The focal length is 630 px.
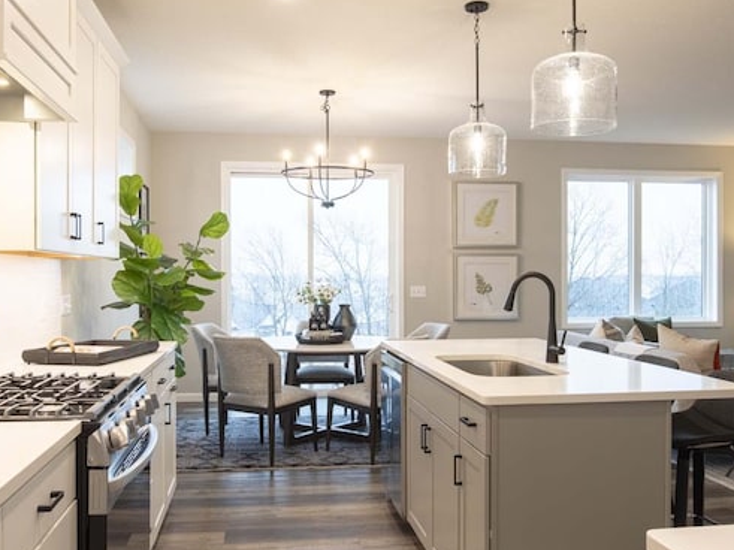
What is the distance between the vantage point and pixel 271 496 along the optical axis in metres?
3.56

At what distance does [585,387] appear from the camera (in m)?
2.06

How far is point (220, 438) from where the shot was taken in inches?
170

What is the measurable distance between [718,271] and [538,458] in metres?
6.18

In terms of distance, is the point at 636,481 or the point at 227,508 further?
the point at 227,508

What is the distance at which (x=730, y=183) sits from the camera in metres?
7.16

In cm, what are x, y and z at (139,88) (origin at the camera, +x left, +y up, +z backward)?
(176, 144, -486)

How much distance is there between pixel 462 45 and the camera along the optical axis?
4.03 meters

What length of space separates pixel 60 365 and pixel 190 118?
3807 mm

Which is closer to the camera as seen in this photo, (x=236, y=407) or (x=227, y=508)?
(x=227, y=508)

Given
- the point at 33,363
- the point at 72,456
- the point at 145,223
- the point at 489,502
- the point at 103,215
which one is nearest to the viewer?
the point at 72,456

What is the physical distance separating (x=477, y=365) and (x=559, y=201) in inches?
171

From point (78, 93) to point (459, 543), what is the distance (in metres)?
2.31

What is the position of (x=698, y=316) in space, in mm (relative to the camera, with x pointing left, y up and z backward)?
(-3695, -461, -7205)

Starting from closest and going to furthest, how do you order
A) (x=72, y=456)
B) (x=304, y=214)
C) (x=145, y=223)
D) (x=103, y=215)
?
1. (x=72, y=456)
2. (x=103, y=215)
3. (x=145, y=223)
4. (x=304, y=214)

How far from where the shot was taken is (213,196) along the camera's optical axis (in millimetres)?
6307

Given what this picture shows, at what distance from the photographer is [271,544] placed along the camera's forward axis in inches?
115

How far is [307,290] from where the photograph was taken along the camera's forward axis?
5120mm

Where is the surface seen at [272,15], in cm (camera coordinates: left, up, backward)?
(53, 145, -355)

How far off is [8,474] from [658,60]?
457 centimetres

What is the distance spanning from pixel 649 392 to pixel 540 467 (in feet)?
1.37

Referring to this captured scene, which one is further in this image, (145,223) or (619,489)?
(145,223)

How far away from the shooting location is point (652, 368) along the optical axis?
2503 mm
